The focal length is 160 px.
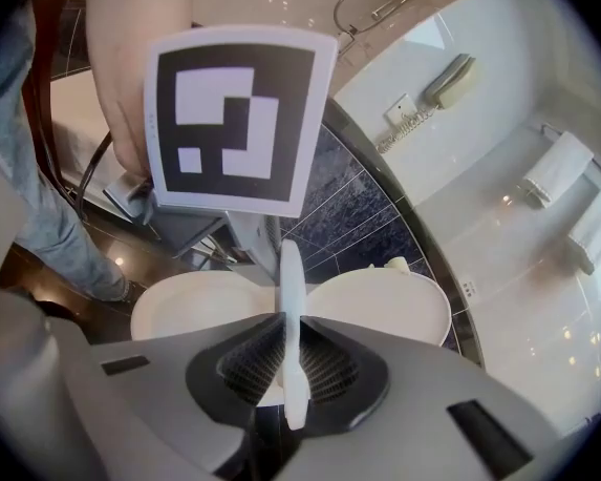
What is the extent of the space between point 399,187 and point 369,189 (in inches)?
4.85

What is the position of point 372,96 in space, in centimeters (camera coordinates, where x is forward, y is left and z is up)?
(29.7, -18.8, 36.1)

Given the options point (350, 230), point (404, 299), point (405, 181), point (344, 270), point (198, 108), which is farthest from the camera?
point (344, 270)

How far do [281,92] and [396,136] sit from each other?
45.0 cm

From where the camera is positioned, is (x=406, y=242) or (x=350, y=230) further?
(x=350, y=230)

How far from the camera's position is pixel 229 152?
2.30 inches

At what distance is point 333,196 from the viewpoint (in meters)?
0.561

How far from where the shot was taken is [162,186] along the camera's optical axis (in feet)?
0.206

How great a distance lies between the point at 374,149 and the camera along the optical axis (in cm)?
41.7

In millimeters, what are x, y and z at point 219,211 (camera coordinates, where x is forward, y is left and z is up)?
(81, 45, 16)

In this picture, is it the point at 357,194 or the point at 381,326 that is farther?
the point at 357,194

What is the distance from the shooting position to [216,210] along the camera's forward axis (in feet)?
0.261

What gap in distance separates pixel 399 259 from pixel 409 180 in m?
0.302

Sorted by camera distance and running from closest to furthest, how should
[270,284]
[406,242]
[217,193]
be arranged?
[217,193] < [270,284] < [406,242]

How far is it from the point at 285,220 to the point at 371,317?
0.463 m

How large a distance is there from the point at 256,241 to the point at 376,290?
438 millimetres

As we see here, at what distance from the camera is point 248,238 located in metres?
0.107

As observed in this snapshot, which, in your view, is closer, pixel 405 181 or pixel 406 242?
pixel 405 181

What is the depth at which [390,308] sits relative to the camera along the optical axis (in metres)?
0.394

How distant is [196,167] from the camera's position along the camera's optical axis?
6.0cm

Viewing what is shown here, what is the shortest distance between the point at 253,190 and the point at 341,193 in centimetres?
53.2

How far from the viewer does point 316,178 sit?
0.493 m

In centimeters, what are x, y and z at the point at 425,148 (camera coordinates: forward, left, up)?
(40.7, -41.9, 30.0)
